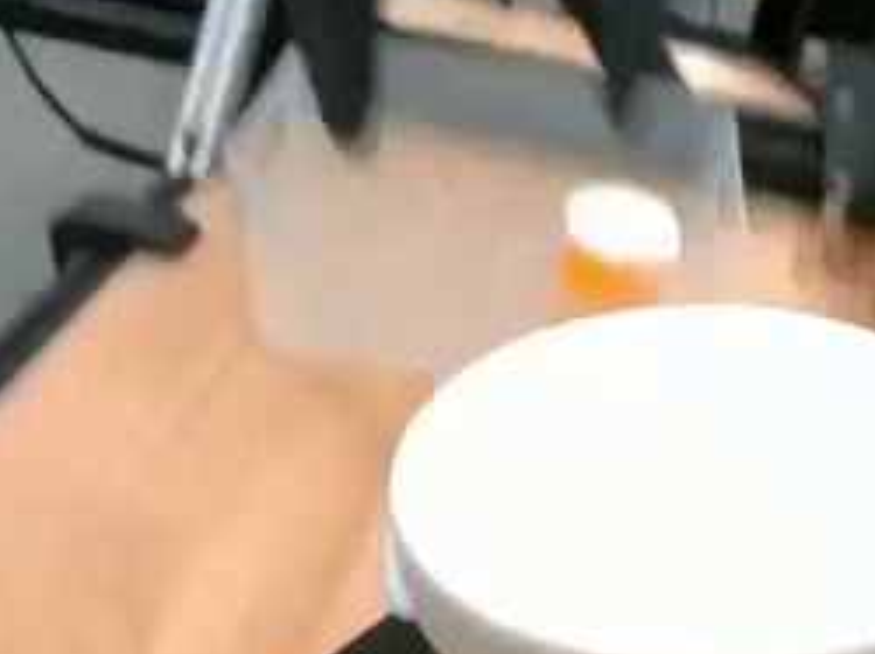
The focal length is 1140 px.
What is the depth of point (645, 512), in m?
0.079
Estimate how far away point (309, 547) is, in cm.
38.8
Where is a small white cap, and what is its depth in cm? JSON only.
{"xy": [621, 222], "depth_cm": 43.8}
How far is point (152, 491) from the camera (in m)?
0.396
